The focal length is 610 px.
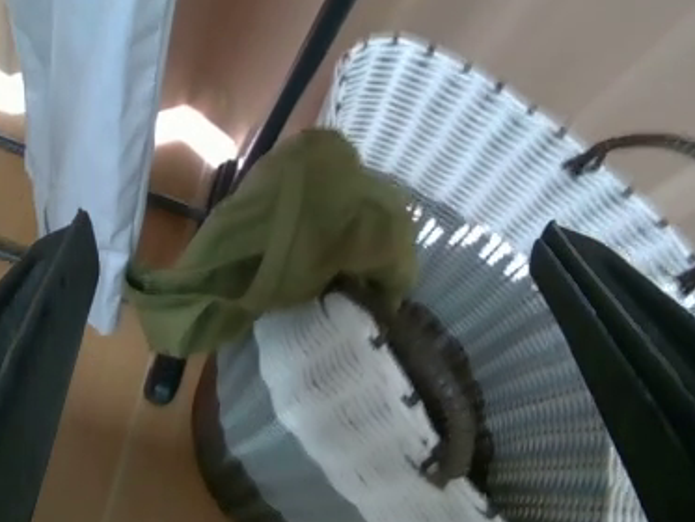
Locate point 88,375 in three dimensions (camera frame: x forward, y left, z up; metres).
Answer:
(0.702, 0.315, -0.140)

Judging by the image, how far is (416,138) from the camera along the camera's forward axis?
0.58m

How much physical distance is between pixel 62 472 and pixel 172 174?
1.422 ft

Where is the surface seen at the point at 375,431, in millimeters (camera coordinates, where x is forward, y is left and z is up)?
(387, -17, -108)

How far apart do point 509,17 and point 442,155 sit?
9.33 inches

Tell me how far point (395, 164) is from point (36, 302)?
511 millimetres

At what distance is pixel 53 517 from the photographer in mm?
617

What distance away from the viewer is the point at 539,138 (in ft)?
1.78

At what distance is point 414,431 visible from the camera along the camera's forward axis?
0.36 m

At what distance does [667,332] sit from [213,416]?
0.54 meters

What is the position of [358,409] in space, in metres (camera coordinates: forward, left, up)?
(0.391, -0.007, -0.095)

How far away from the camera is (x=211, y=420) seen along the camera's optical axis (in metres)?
0.62

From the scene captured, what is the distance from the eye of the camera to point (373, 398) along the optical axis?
0.38m

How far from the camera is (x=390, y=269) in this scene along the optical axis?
0.37 meters

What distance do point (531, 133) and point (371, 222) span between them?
247 millimetres

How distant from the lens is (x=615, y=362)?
0.434 ft

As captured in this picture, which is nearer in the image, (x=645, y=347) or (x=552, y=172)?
(x=645, y=347)

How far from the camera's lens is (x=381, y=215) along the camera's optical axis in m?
0.36

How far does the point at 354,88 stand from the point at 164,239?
0.39m

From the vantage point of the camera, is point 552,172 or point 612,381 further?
point 552,172
